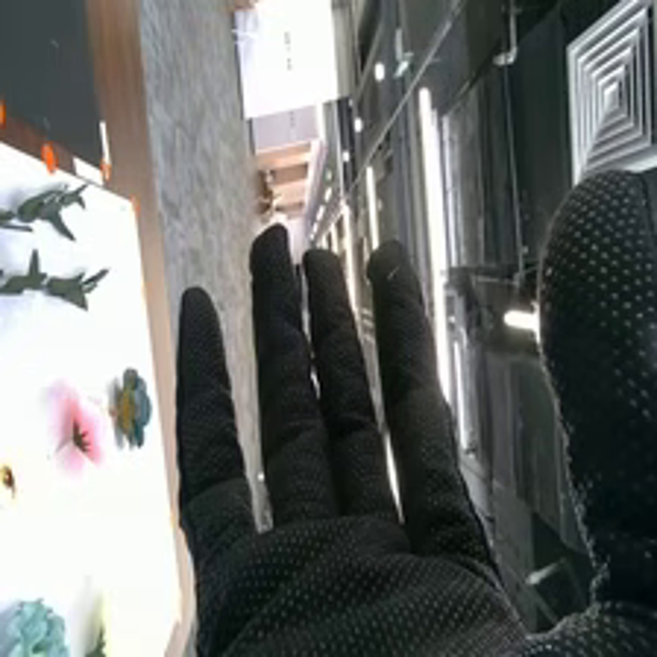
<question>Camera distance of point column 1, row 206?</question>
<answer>Roughly 25.8cm.</answer>
